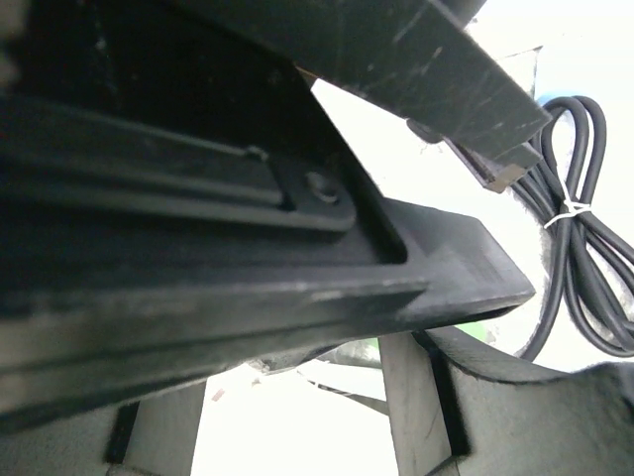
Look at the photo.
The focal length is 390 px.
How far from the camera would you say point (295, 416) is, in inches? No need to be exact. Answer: 10 in
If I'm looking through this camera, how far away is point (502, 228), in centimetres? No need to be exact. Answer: 27 cm
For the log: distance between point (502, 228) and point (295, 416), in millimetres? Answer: 192 mm
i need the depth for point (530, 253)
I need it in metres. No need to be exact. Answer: 0.27 m
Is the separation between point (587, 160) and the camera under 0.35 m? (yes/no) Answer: Yes
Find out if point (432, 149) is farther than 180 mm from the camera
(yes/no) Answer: Yes
